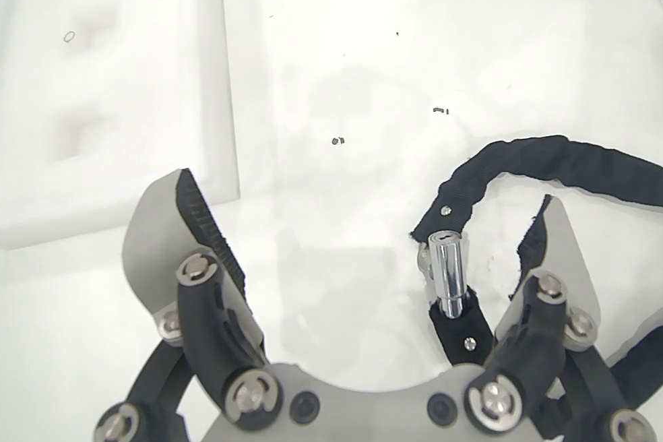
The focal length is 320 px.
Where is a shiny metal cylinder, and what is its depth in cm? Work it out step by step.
Position in the image: (444, 243)
Edge pixels: (443, 230), (451, 318)
Apparent span = sqrt((451 - 443)**2 + (318 - 230)**2) = 88 px
Actual span ~ 5.0 cm
Depth = focal length * actual span / apparent span = 320 * 5.0 / 88 = 18.2 cm
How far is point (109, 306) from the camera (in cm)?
21.2
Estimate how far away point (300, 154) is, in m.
0.24
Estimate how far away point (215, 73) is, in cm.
24.6
